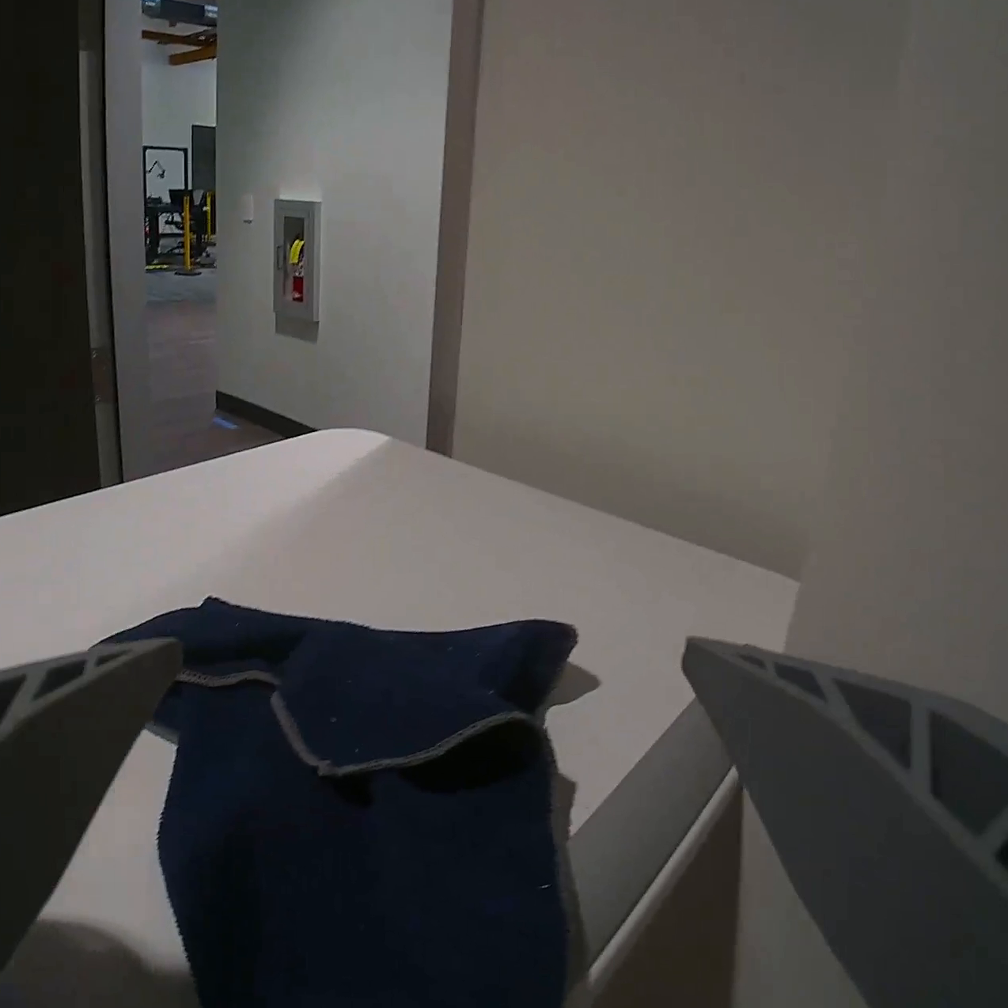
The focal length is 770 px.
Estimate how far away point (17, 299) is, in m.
1.258
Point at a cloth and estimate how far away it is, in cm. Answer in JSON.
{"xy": [357, 845], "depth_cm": 25.8}
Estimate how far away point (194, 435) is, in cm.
351.7
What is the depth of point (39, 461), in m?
1.350
